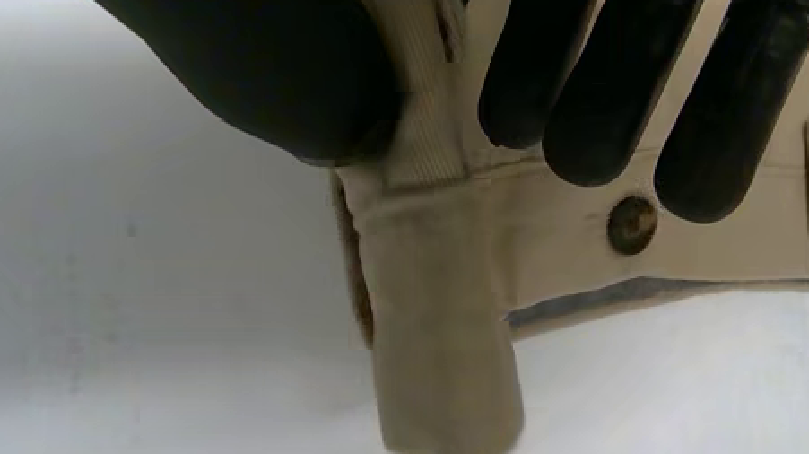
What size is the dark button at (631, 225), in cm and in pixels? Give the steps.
True span ≈ 1.9 cm
Edges: (618, 252), (645, 199)
Span in pixels = sqrt((645 - 618)^2 + (252 - 199)^2) = 59 px
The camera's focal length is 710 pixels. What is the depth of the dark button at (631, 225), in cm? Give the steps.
Depth = focal length * true span / span in pixels = 710 * 1.9 / 59 = 22.9 cm
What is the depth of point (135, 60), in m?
0.179
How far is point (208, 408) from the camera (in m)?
0.179
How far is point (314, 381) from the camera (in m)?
0.190
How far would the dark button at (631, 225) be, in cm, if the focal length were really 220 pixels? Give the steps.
Depth = focal length * true span / span in pixels = 220 * 1.9 / 59 = 7.1 cm
